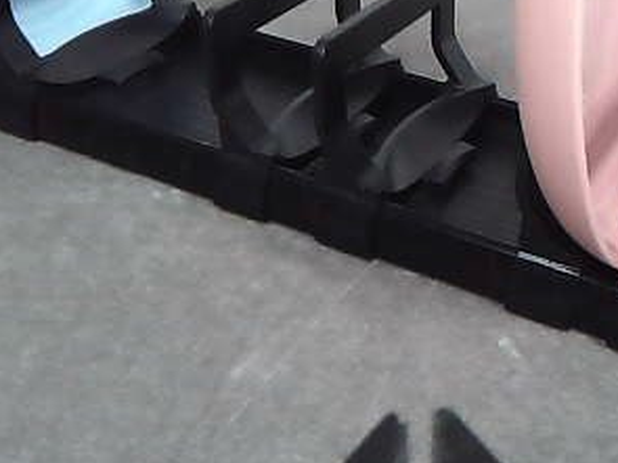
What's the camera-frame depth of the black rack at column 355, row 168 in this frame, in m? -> ~0.347 metres.
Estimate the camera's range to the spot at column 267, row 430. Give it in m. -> ~0.281 metres.
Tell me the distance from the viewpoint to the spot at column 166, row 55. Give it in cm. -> ~46.7 centimetres.
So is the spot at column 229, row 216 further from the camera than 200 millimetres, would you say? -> Yes.
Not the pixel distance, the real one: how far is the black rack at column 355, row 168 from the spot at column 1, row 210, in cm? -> ~13.7 centimetres.
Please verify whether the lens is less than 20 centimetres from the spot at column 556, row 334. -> No.
